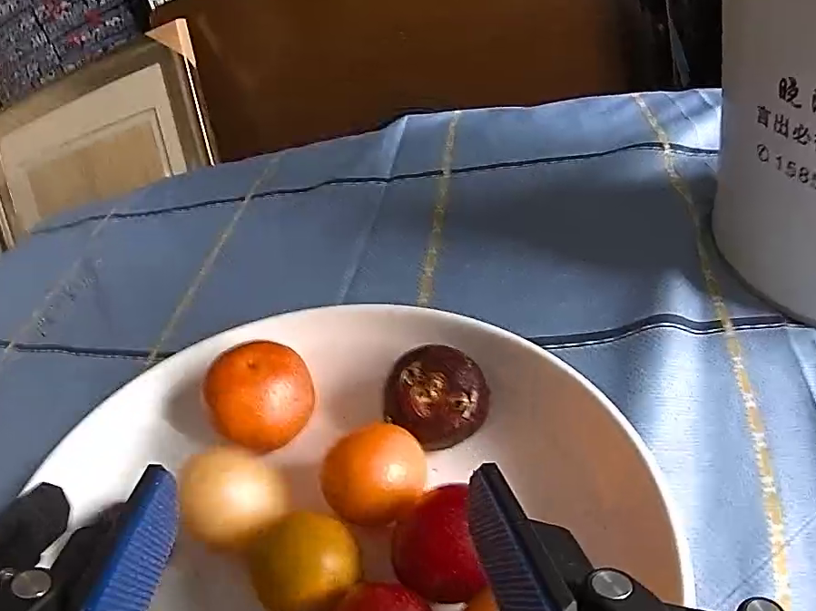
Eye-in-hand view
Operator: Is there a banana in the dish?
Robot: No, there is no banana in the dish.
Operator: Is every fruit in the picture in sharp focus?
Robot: No, one looks blurred
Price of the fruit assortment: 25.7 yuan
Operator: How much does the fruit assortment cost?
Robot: 25.7 yuan
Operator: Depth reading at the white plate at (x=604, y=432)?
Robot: 165 mm
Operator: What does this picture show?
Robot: A gripper with blue-padded fingers reaches over a white dish of assorted round fruit on a blue tablecloth with yellow and dark lines.
